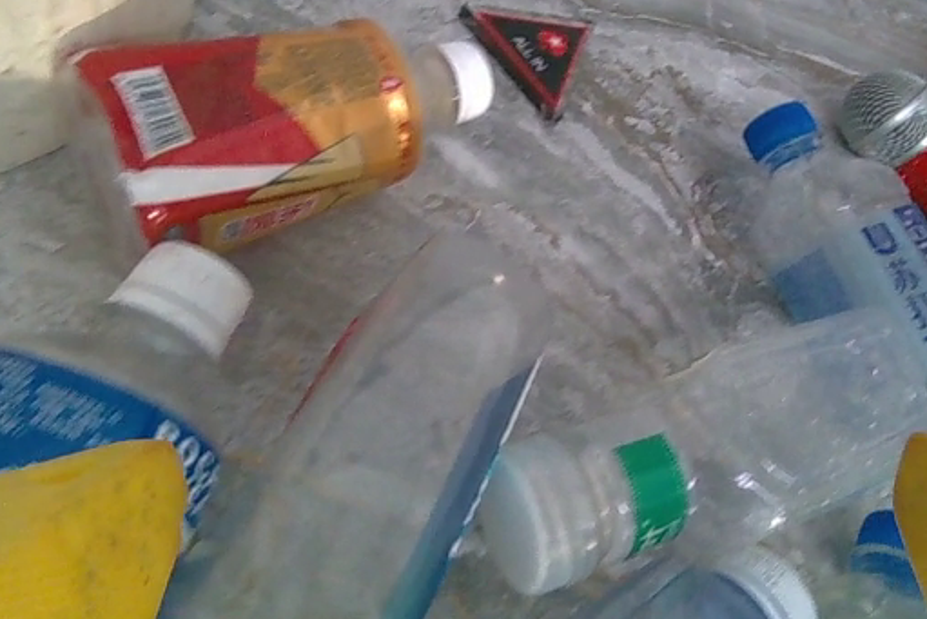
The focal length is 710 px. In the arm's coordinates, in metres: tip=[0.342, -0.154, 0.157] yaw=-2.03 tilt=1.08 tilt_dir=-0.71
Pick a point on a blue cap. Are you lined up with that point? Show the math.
Blue cap: at (790, 122)
Spot straight below the gripper: (373, 559)
Gap right in the picture ≈ 0.168 m
Gap up in the picture ≈ 0.187 m
Picture right, in the arm's axes = (cos(yaw), sin(yaw)) = (cos(-2.03), sin(-2.03)) = (-0.443, -0.896)
Picture up, in the arm's axes = (-sin(yaw), cos(yaw)) = (0.896, -0.443)
Move = gap right · picture right + gap up · picture up = 0.168 · (-0.443, -0.896) + 0.187 · (0.896, -0.443) = (0.093, -0.233) m
New position = tip + move = (0.342, -0.154) + (0.093, -0.233) = (0.435, -0.387) m
Length of the move = √(0.093² + (-0.233)²) = 0.251 m
Lined up (within 0.02 m)? 0.251 ≥ 0.02, so no
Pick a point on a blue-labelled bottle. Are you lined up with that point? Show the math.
Blue-labelled bottle: at (840, 240)
Spot straight below the gripper: (373, 559)
Gap right in the picture ≈ 0.175 m
Gap up in the picture ≈ 0.124 m
Picture right, in the arm's axes = (cos(yaw), sin(yaw)) = (cos(-2.03), sin(-2.03)) = (-0.443, -0.896)
Picture up, in the arm's axes = (-sin(yaw), cos(yaw)) = (0.896, -0.443)
Move = gap right · picture right + gap up · picture up = 0.175 · (-0.443, -0.896) + 0.124 · (0.896, -0.443) = (0.034, -0.212) m
New position = tip + move = (0.342, -0.154) + (0.034, -0.212) = (0.376, -0.366) m
Length of the move = √(0.034² + (-0.212)²) = 0.215 m
Lined up (within 0.02 m)? 0.215 ≥ 0.02, so no
